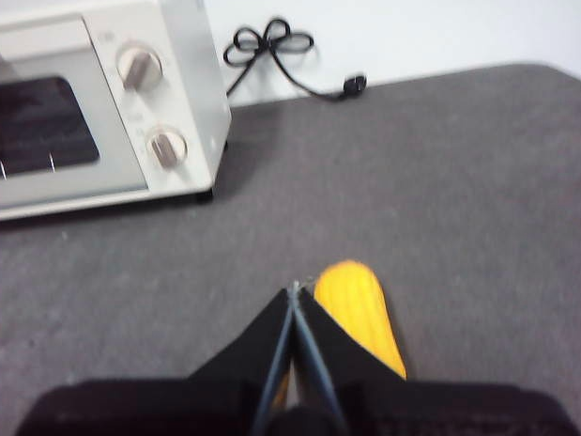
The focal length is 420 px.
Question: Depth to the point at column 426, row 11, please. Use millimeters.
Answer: 689 millimeters.

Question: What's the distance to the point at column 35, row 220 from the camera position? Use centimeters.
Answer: 47.4 centimeters.

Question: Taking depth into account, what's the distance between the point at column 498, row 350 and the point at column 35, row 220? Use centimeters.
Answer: 47.0 centimeters.

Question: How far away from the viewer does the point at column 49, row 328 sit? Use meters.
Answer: 0.326 meters.

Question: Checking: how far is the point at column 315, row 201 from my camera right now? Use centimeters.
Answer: 43.0 centimeters.

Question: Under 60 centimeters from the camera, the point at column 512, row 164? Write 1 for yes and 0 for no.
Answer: 1

